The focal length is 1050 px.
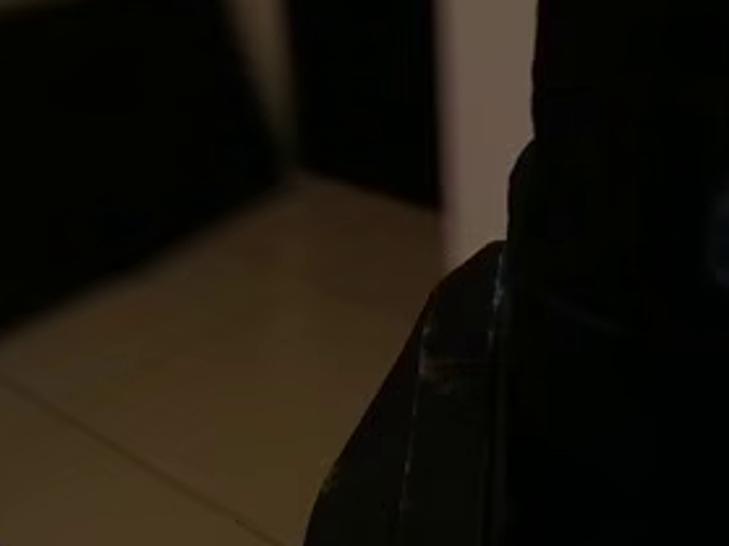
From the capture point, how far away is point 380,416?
0.265 feet

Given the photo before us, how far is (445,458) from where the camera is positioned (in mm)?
75

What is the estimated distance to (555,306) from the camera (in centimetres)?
7.0

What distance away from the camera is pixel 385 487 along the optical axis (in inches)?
2.93

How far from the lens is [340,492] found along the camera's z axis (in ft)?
0.25
